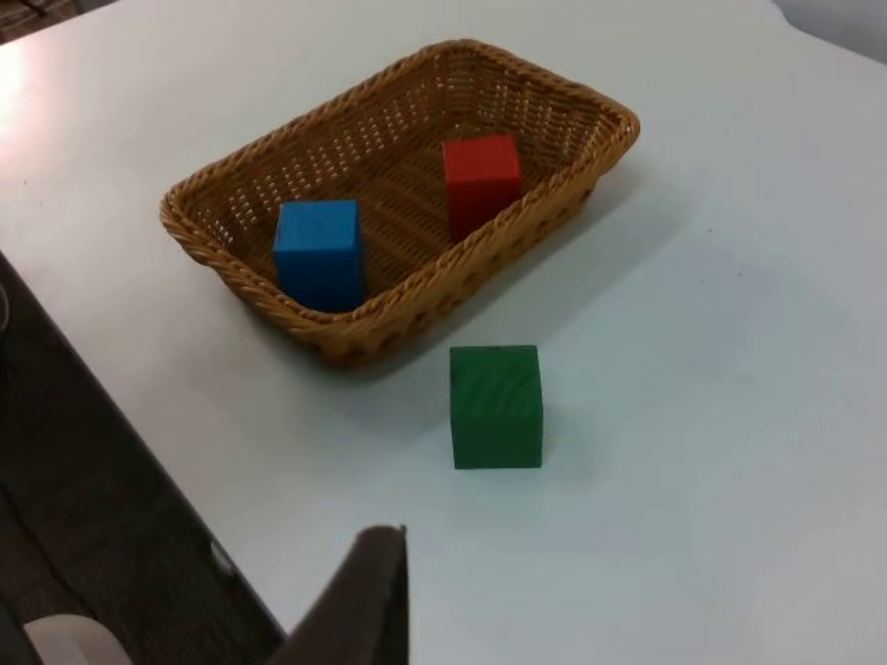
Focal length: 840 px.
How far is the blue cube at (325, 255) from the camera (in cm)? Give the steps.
Physical span ≈ 5.2 cm
Edges: (275, 257), (362, 255)
Apparent span = sqrt((362 - 275)^2 + (257 - 255)^2) = 87 px
Depth = focal length * physical span / apparent span = 840 * 5.2 / 87 = 50.2 cm
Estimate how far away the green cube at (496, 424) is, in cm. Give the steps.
Physical span ≈ 6.6 cm
Edges: (496, 347), (496, 467)
Apparent span = 467 - 347 = 120 px
Depth = focal length * physical span / apparent span = 840 * 6.6 / 120 = 46.2 cm
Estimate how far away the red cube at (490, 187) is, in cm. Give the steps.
Physical span ≈ 4.7 cm
Edges: (448, 190), (520, 185)
Apparent span = sqrt((520 - 448)^2 + (190 - 185)^2) = 72 px
Depth = focal length * physical span / apparent span = 840 * 4.7 / 72 = 54.8 cm
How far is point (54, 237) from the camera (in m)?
0.626
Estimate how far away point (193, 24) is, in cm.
83.8
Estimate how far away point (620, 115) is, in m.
0.588
